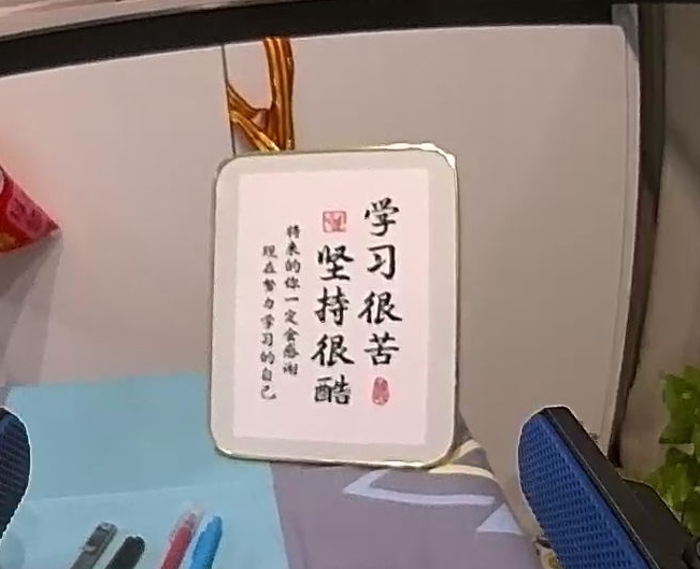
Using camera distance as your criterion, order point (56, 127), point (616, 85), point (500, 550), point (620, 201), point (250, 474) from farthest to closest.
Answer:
point (620, 201) → point (616, 85) → point (56, 127) → point (250, 474) → point (500, 550)

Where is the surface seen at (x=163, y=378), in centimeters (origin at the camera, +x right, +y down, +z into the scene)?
(-18.1, 9.4, 63.2)

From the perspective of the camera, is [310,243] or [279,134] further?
[279,134]

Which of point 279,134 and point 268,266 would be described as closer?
point 268,266

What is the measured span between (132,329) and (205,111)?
0.977ft

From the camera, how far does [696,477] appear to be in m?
0.518

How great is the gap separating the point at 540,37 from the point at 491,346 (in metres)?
0.420

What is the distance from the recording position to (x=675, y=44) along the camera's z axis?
2.619 feet

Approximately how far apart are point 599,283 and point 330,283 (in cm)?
54.8

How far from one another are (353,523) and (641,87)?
0.697m

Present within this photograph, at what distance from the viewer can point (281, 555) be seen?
0.408 m

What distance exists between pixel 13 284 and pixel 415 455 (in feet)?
1.895

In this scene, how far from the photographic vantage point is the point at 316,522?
1.437 ft

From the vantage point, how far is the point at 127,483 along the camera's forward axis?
0.478 m

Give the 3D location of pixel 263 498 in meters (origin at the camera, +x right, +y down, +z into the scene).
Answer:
(-0.060, 0.156, 0.462)

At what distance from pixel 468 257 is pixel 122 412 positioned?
18.99 inches

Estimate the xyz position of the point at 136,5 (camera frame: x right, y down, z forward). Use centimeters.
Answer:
(-24.6, -32.4, 69.6)

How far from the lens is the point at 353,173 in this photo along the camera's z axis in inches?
19.85

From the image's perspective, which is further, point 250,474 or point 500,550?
point 250,474

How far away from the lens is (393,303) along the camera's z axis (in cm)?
49.4

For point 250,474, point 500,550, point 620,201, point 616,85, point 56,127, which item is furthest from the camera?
point 620,201

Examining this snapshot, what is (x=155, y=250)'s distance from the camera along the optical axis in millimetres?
790

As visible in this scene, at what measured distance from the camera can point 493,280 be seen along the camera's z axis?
875 millimetres
